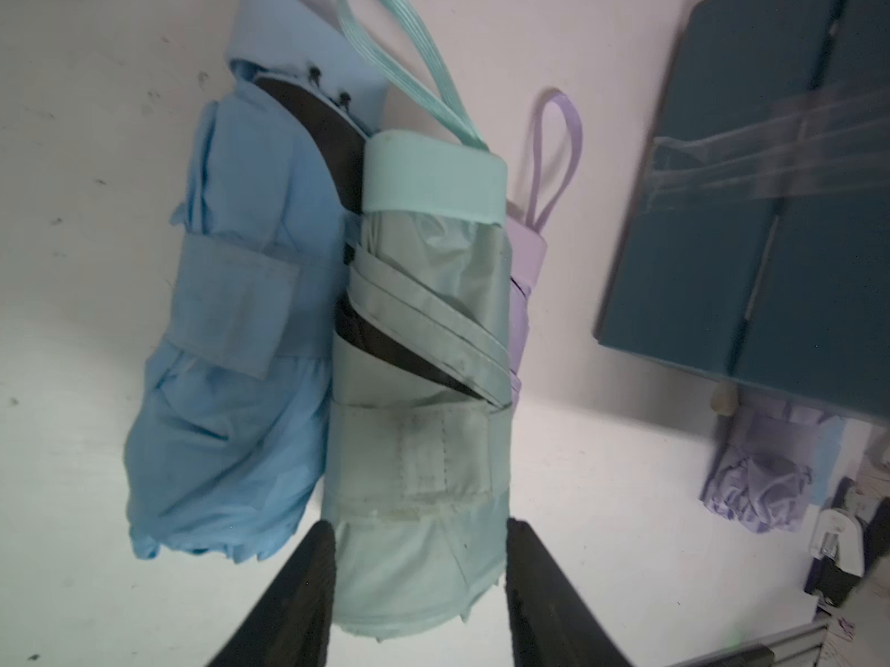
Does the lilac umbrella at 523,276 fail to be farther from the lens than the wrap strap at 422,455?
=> no
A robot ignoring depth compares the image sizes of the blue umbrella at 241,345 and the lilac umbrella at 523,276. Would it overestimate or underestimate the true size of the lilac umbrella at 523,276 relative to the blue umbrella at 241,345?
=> underestimate
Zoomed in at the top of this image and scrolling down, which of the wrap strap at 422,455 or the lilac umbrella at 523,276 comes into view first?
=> the lilac umbrella
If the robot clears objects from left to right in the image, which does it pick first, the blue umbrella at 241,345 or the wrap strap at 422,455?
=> the blue umbrella
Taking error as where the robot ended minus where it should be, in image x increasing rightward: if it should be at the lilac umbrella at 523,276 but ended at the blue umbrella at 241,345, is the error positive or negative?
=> negative
